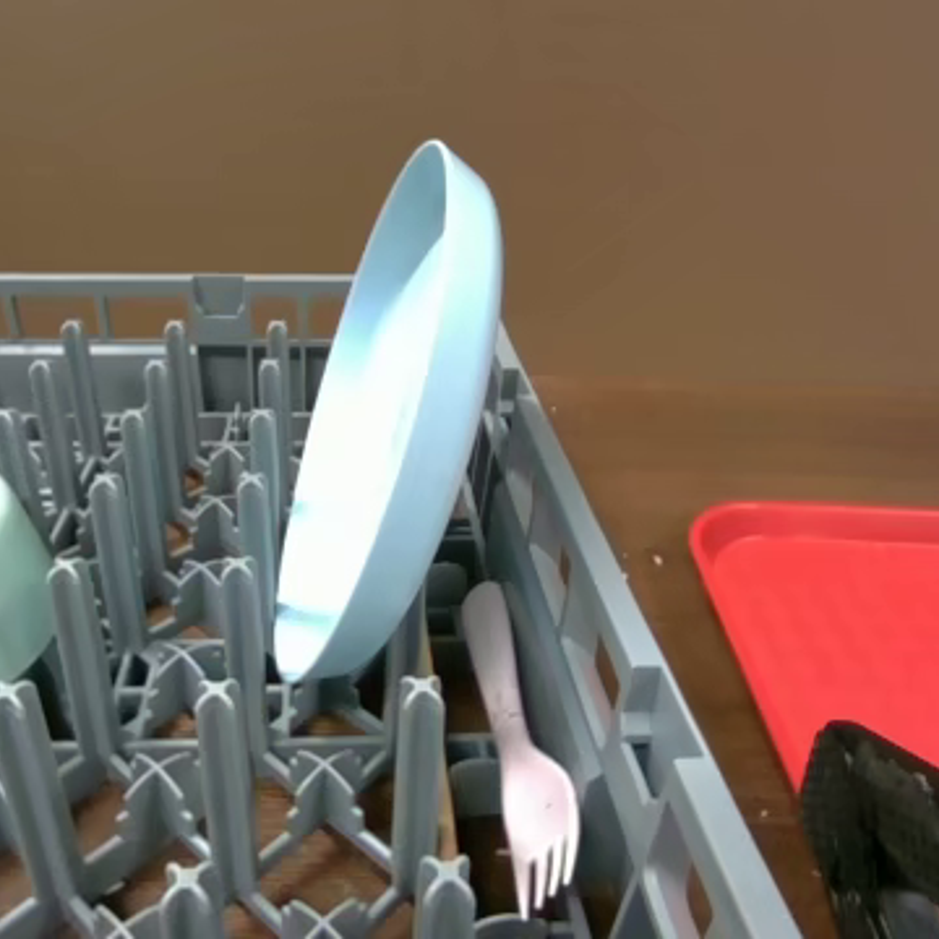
the white fork at (538, 796) left-right relation to gripper: right
the white fork at (538, 796) forward separation from the gripper tips along the approach axis: 110 millimetres
vertical aim offset for the white fork at (538, 796), gripper frame: down by 123 millimetres
